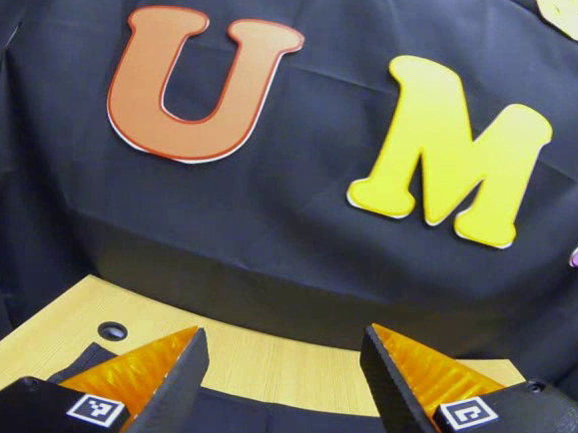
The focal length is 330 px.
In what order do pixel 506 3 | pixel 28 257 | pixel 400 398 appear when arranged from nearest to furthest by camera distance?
1. pixel 400 398
2. pixel 506 3
3. pixel 28 257

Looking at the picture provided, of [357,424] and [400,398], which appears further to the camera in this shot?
[357,424]

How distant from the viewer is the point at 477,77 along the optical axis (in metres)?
0.42

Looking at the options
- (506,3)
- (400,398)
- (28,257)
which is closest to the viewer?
(400,398)

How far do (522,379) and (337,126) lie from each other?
0.87 m

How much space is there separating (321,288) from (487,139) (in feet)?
1.31

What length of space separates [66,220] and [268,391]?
499 millimetres

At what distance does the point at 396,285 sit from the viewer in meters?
0.52

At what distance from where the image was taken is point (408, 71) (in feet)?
1.37

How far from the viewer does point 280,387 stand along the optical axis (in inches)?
18.11

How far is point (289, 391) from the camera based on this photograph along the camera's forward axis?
454 millimetres

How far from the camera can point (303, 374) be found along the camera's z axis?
508 mm

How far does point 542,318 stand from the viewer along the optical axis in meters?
0.58

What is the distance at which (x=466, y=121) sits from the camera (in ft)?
1.43

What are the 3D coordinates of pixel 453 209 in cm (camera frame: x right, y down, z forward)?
(27.1, -1.2, 47.7)

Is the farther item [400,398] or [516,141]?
[516,141]

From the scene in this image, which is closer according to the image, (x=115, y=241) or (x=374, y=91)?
(x=374, y=91)

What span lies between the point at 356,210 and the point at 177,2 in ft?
1.63

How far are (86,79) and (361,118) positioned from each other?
472mm

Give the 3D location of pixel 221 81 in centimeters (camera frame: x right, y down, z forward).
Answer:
(-10.4, -23.3, 43.8)

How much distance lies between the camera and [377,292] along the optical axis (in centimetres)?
52.1

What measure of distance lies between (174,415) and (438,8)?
0.64 metres

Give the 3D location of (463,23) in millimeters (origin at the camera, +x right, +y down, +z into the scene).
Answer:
(300, -375, 392)
